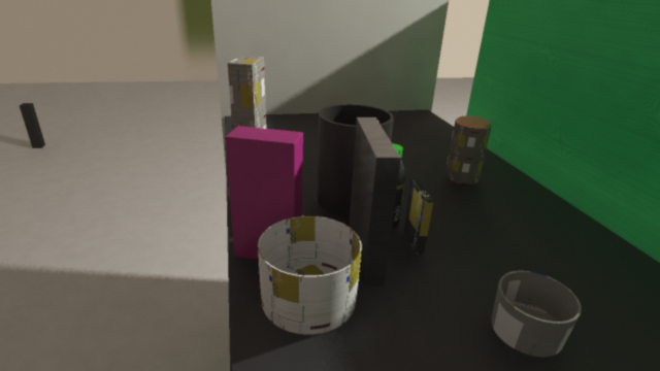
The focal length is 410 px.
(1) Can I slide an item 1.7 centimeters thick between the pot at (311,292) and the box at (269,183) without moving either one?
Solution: No
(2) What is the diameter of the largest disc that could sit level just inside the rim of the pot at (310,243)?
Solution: Approximately 11.3 centimeters
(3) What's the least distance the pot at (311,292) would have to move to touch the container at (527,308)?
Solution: Approximately 15.5 centimeters
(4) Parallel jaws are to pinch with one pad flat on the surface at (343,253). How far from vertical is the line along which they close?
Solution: Approximately 89°
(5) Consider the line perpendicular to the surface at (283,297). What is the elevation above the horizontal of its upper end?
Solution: Approximately 1°
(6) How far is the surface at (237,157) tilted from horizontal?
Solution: Approximately 90°
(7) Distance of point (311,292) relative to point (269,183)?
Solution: Approximately 15.0 centimeters
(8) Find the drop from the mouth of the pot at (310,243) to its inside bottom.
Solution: Approximately 7.4 centimeters
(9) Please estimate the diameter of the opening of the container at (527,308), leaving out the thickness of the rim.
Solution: Approximately 7.7 centimeters
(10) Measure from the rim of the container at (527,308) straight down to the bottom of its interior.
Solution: Approximately 4.3 centimeters
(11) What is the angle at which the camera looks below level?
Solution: Approximately 27°
